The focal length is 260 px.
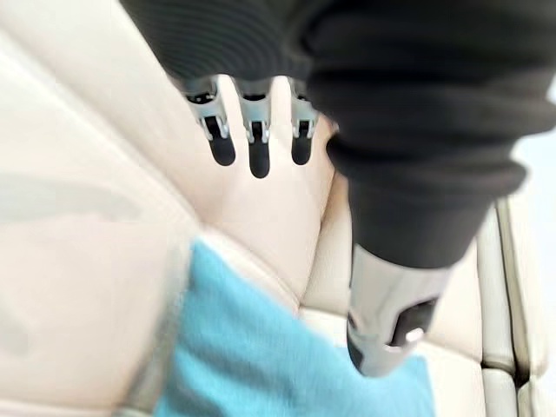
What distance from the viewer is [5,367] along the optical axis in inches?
5.42

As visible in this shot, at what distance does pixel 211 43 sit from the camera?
0.067 metres

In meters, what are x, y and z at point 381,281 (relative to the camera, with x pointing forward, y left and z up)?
(0.069, -0.025, -0.017)

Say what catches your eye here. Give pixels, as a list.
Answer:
- cushion [260, 365]

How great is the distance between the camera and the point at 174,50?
0.236ft

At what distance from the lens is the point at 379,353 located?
8.4 centimetres

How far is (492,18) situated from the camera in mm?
41

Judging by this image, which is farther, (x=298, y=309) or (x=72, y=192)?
(x=298, y=309)

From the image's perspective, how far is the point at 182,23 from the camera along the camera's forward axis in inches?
2.45

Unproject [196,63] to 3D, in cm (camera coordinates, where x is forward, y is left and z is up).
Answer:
(7.6, 2.5, 4.3)

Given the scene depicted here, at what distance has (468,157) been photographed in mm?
51

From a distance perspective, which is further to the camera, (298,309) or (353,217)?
(298,309)

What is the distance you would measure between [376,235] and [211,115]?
0.415 ft

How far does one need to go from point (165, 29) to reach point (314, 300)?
50.9cm

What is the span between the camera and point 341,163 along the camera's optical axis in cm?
6.1

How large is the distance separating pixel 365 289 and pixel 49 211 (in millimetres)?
187

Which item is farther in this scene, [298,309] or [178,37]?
[298,309]
